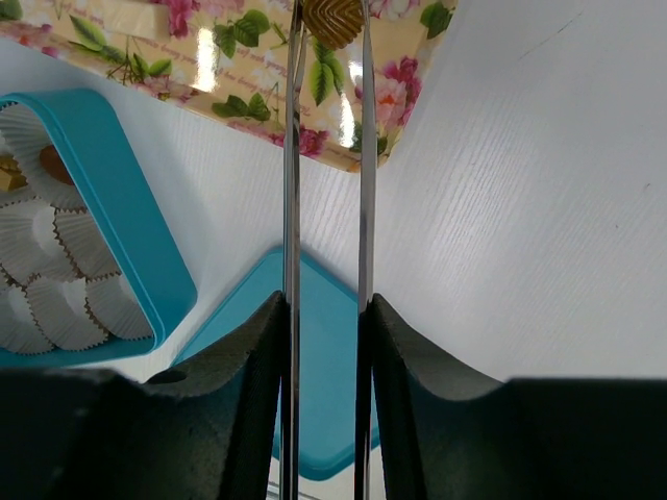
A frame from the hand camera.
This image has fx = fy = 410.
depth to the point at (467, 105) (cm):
24.4
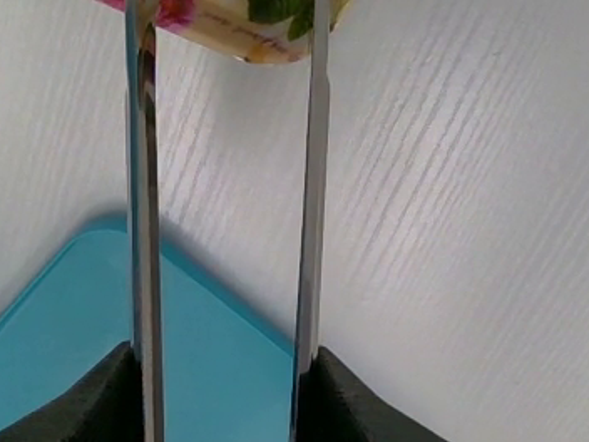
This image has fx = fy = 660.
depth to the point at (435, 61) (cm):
21.8
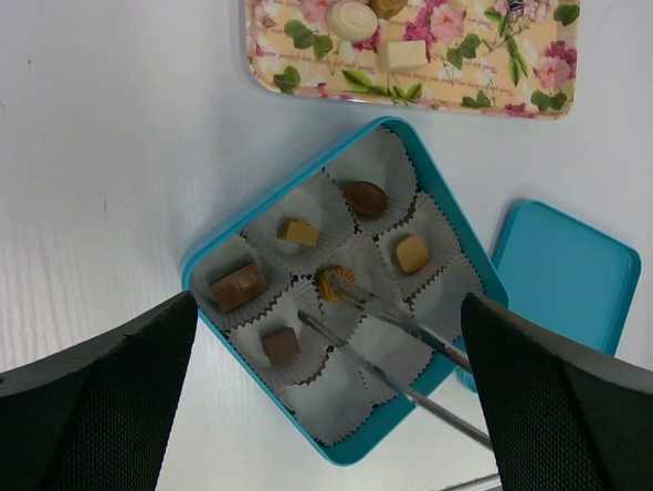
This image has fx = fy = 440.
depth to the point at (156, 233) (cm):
29.4
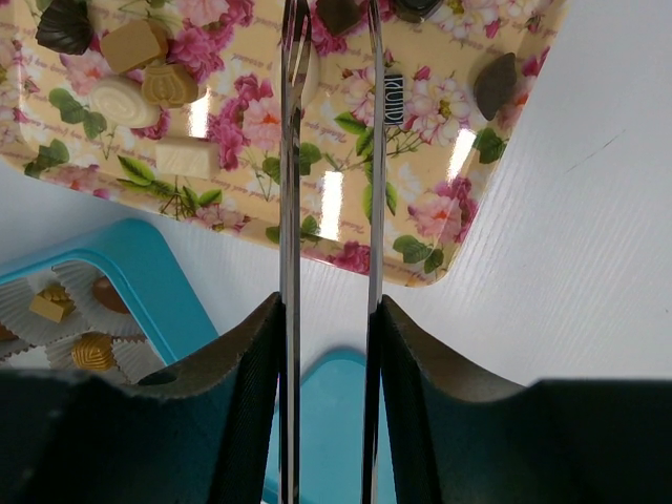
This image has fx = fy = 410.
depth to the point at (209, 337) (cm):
30.0
